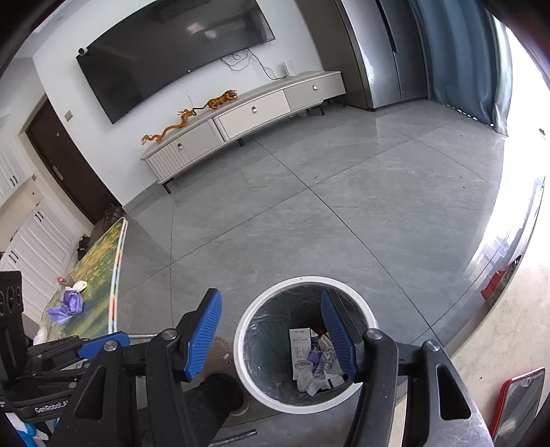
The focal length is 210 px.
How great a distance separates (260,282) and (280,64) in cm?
186.5

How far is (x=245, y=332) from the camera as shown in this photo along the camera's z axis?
0.370 metres

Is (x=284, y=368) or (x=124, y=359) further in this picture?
(x=284, y=368)

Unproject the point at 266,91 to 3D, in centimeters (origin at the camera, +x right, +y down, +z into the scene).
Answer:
(-4.0, -115.3, 135.6)

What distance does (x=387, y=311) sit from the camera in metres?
0.521

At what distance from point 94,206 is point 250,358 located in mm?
3030

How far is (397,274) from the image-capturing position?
0.578 meters

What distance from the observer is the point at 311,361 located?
0.415 metres

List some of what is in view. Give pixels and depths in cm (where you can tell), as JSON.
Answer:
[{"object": "crumpled purple bag", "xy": [67, 306]}, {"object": "long TV cabinet", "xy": [248, 117], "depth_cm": 144.6}, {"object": "red phone", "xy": [519, 402]}]

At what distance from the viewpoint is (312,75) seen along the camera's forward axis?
1346 millimetres

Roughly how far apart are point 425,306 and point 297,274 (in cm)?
44.3

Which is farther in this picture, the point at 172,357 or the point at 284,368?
the point at 284,368

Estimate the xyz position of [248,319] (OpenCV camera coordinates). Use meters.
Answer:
(-0.044, 0.151, 0.382)

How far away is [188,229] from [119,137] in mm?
1234

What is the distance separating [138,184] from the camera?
1.708 m

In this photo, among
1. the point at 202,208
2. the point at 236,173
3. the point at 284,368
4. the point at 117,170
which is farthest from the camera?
the point at 117,170

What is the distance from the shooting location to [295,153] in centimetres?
129.2

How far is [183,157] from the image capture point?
147.2cm
